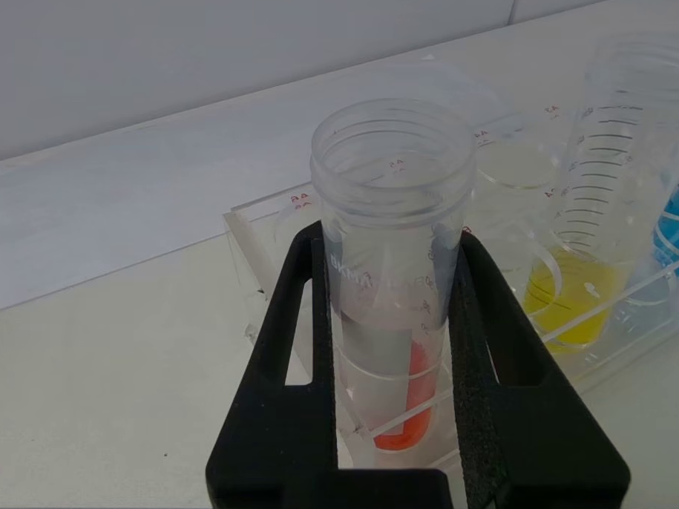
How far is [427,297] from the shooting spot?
0.357ft

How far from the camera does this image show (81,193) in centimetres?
25.3

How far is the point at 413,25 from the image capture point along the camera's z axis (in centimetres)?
34.8

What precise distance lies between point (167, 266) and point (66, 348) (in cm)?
5.4

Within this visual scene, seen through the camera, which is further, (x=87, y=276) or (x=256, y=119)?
(x=256, y=119)

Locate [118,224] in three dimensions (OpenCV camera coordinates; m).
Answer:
(-0.111, -0.015, 0.240)

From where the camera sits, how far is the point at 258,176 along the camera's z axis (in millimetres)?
262

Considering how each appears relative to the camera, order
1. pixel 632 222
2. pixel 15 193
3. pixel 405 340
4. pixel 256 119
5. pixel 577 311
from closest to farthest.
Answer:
pixel 405 340 < pixel 632 222 < pixel 577 311 < pixel 15 193 < pixel 256 119

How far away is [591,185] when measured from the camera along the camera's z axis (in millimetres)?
145

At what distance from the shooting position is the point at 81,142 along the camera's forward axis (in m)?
0.286

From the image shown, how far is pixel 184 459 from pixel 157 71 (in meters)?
0.223

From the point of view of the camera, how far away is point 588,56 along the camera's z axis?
35.3 centimetres

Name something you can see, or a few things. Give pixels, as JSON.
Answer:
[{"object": "red test tube", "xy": [392, 214]}]

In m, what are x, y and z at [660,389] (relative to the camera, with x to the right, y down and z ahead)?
(0.127, 0.053, 0.186)

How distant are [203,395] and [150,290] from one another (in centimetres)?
6.0

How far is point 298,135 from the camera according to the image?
287 mm

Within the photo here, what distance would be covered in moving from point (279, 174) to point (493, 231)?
118mm

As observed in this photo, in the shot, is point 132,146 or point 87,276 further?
point 132,146
